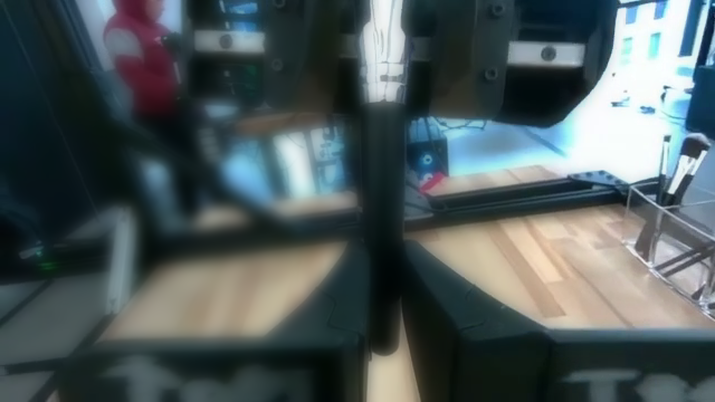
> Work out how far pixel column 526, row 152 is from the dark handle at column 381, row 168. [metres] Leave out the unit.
3.0
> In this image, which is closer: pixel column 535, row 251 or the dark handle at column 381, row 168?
dark handle at column 381, row 168
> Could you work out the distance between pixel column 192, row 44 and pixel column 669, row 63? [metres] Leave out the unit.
4.9
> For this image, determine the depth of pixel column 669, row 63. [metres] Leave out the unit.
3.6
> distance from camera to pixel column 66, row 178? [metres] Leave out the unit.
2.8
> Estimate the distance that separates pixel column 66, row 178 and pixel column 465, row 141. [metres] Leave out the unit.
3.2
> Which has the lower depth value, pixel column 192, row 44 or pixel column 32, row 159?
pixel column 192, row 44
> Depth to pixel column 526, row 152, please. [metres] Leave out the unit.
2.8
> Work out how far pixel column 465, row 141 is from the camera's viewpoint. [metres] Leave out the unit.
3.2
